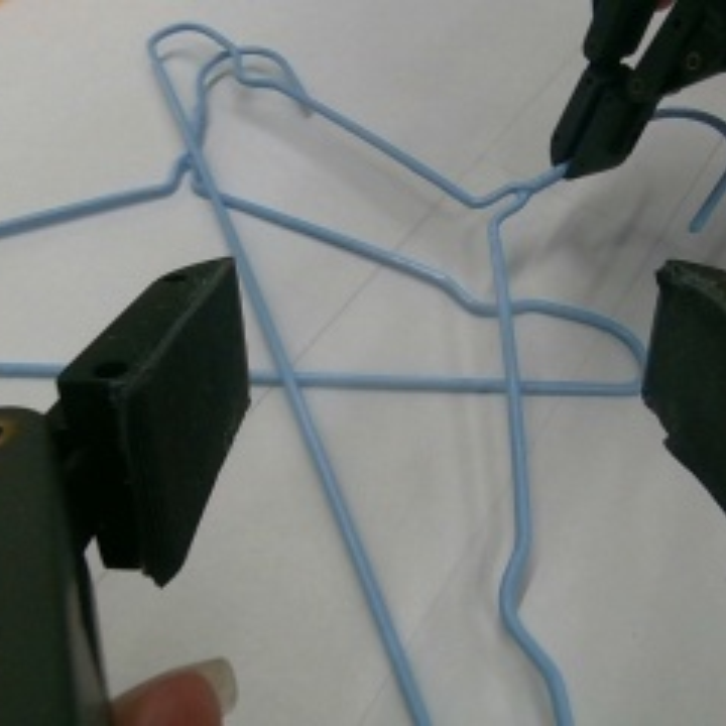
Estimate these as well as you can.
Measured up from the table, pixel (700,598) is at 0.00 m.
